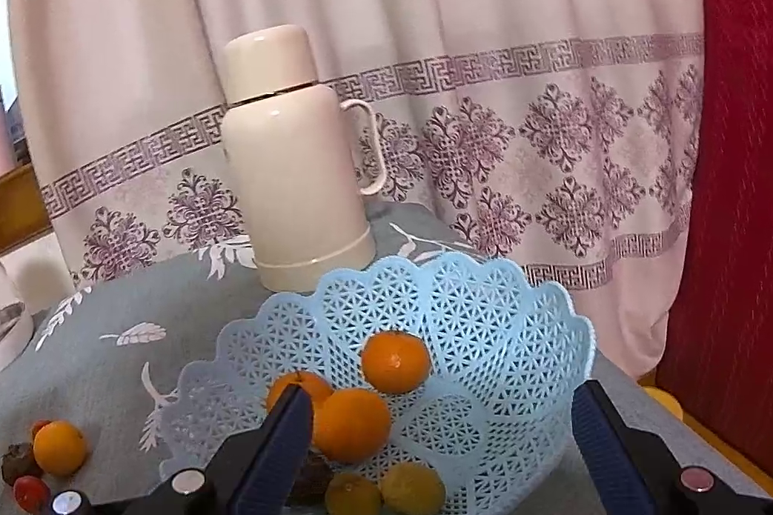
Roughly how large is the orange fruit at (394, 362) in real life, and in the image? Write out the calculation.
Real size ≈ 4.0 cm
Edge pixels: (361, 362), (430, 362)
Size in the image = 430 − 361 = 69 px
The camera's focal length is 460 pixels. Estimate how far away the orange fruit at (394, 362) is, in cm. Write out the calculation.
Depth = focal length × real size / size in the image = 460 × 4.0 / 69 = 26.7 cm
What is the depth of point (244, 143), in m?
0.366
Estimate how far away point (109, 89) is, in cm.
48.4
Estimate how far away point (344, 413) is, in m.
0.208
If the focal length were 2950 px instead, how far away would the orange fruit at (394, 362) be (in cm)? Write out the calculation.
Depth = focal length × real size / size in the image = 2950 × 4.0 / 69 = 171.0 cm
